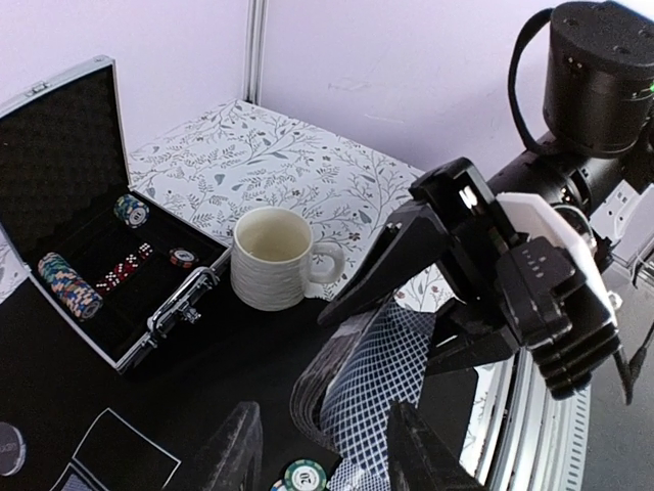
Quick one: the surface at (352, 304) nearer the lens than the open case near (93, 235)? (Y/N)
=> Y
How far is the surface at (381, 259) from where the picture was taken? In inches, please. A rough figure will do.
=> Somewhere near 6 in.
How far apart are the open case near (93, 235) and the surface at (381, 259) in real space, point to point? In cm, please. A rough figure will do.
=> About 43 cm, straight-line.
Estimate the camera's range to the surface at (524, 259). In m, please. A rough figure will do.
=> Roughly 0.10 m from the viewpoint.
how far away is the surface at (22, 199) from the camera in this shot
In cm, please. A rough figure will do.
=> It's about 30 cm away.
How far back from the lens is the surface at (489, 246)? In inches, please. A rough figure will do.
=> Looks like 6 in.
